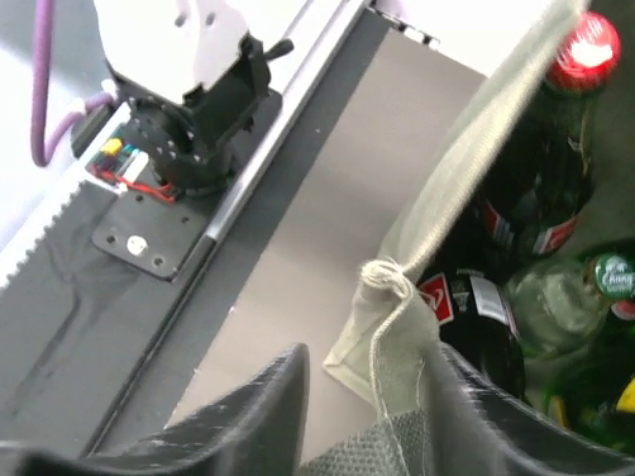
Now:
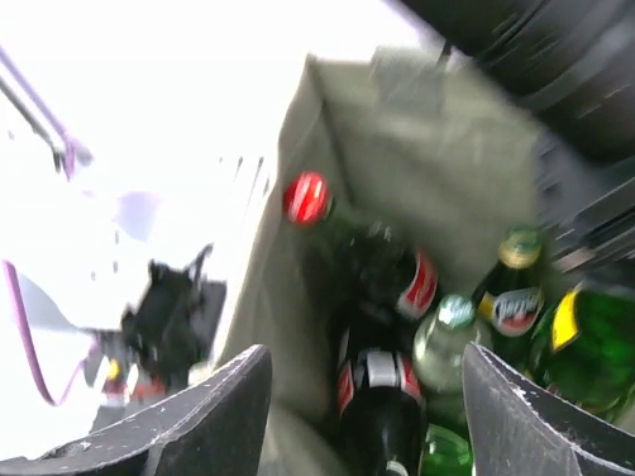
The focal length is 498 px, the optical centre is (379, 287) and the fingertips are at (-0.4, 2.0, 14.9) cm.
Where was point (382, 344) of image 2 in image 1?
[484, 267]
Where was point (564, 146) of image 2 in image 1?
out of view
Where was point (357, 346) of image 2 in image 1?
[454, 259]
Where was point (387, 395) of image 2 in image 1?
[493, 330]
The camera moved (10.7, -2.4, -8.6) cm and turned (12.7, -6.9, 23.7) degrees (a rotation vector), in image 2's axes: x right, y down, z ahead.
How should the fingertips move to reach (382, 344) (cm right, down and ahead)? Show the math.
Same point in image 1: (484, 267)
Lens distortion: small
Without the rotation = (484, 267) rotated by (-12.7, 6.9, -23.7) degrees = (553, 321)
Parallax in x = 553 - 382 = 171 px
Pixels from centre = 553 - 379 = 174 px
Depth = (focal length * move right - pixels from centre * move ahead) / parallax = (498 * 10.7 - 174 * (-8.6)) / 171 = (5328.6 - (-1496.4)) / 171 = 6825 / 171 = 39.9 cm
Right of the camera = (x - centre x) * depth / focal length = (382 - 379) * 39.9 / 498 = 0.2 cm
Down from the camera = (y - centre y) * depth / focal length = (344 - 287) * 39.9 / 498 = 4.6 cm
From the fingertips = (right, down, depth) - fingertips = (0.2, 4.6, 39.9) - (-0.4, 2.0, 14.9) = (0.6, 2.6, 25.0) cm
Between the fingers? no
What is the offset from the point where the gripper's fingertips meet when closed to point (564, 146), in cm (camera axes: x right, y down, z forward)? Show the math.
Same point in image 1: out of view, so can't triangulate
Depth by eye ~ 16.1 cm
Right of the camera = (x - centre x) * depth / focal length = (564 - 379) * 16.1 / 498 = 6.0 cm
Down from the camera = (y - centre y) * depth / focal length = (146 - 287) * 16.1 / 498 = -4.6 cm
From the fingertips = (right, down, depth) - fingertips = (6.0, -4.6, 16.1) - (-0.4, 2.0, 14.9) = (6.4, -6.6, 1.2) cm
Between the fingers? no
